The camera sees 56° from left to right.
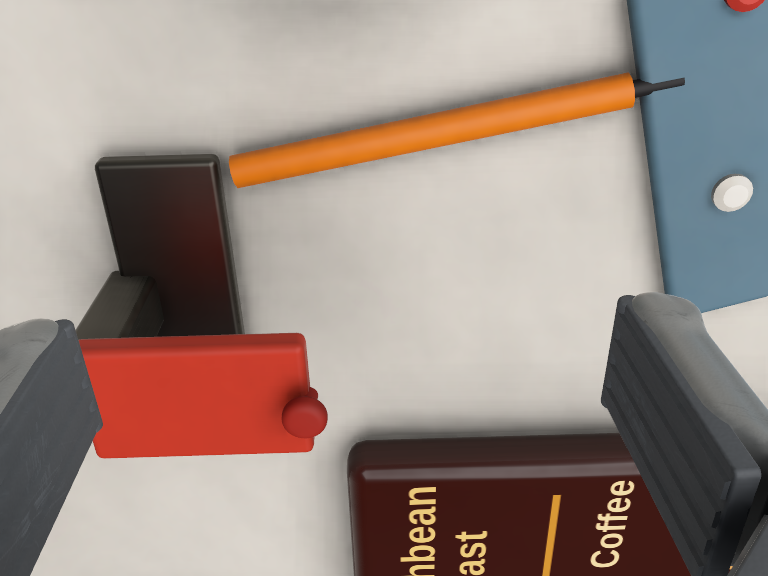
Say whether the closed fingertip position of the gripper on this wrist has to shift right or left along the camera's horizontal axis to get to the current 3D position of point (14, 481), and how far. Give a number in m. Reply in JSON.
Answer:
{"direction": "left", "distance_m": 0.047}

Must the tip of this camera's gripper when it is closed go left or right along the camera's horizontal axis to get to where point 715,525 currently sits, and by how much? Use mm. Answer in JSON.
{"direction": "right", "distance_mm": 51}

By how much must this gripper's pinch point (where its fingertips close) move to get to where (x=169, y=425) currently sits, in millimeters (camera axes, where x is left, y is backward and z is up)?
(72, -128, -37)

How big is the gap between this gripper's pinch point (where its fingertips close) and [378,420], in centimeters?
24.6

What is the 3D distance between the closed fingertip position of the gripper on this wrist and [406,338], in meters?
0.21

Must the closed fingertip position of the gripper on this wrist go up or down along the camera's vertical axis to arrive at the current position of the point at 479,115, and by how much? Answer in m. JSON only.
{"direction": "up", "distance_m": 0.080}

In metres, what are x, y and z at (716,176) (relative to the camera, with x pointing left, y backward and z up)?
(-0.137, -0.298, 0.046)

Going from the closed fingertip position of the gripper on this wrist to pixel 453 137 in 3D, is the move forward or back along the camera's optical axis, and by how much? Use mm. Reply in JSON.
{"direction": "forward", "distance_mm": 148}

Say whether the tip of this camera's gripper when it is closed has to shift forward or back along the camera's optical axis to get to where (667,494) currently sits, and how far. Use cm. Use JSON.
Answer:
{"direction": "back", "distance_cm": 2.2}

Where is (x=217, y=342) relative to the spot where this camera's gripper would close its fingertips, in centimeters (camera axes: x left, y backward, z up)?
(5.1, -11.5, -0.6)

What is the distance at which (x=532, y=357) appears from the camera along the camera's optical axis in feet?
1.17

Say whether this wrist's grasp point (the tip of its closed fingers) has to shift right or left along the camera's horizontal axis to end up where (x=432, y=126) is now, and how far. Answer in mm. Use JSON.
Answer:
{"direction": "right", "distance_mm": 25}

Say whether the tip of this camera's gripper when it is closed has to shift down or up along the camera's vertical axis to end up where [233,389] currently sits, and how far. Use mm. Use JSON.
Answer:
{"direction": "down", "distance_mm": 23}

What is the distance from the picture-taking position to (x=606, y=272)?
0.33 meters

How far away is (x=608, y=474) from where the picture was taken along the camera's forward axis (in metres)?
0.36

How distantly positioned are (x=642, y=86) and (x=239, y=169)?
6.31 inches

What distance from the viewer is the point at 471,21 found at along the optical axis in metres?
0.28

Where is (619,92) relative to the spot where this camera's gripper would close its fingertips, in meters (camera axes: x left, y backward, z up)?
(-0.096, -0.140, 0.088)
